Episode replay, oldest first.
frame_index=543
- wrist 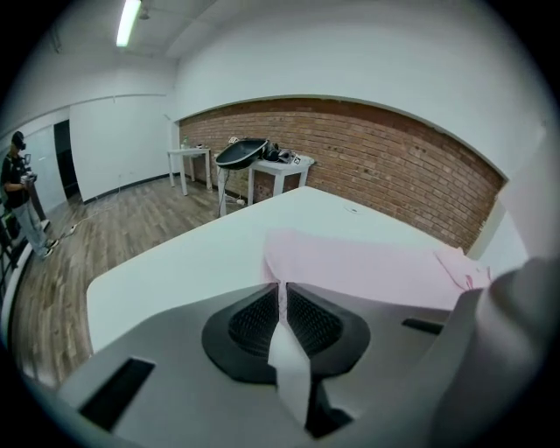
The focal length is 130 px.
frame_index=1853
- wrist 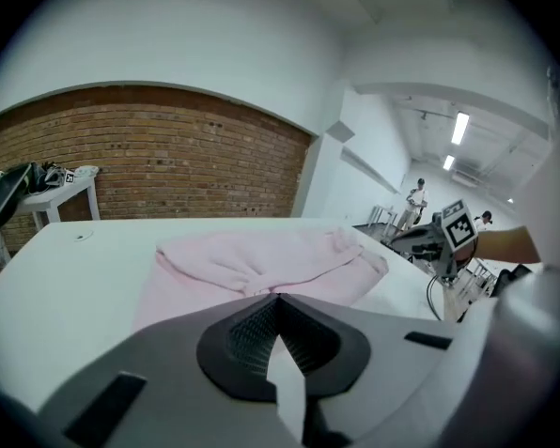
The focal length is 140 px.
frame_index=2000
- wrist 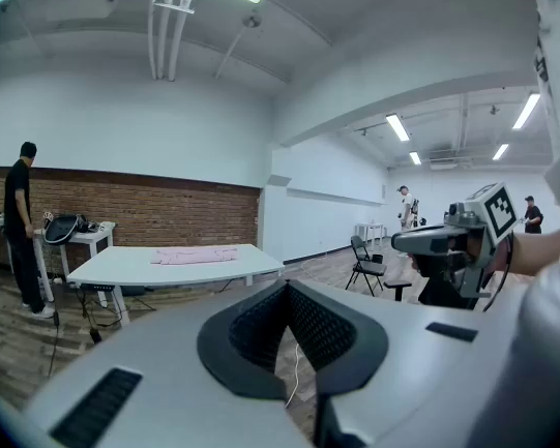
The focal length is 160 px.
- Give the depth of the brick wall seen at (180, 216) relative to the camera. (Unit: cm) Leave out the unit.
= 188.7
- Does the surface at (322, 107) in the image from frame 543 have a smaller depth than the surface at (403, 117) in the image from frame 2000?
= Yes
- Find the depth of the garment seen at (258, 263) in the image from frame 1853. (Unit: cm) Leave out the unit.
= 25.6
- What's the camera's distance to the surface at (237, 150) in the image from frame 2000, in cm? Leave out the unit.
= 208.7
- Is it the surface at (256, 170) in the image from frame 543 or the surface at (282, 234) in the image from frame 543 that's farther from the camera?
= surface at (256, 170) in the image from frame 543
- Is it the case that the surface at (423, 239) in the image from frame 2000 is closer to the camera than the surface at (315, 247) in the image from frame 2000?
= Yes
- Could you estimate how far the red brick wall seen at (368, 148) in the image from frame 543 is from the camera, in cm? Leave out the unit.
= 97.0
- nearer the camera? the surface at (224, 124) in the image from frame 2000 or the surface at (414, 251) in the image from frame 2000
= surface at (414, 251) in the image from frame 2000
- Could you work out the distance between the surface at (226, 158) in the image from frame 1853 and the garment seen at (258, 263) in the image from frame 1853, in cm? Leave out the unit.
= 120.5
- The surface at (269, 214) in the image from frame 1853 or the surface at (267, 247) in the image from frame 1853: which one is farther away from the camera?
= surface at (269, 214) in the image from frame 1853
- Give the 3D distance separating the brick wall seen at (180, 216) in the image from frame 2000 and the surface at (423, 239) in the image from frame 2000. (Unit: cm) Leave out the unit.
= 229.2
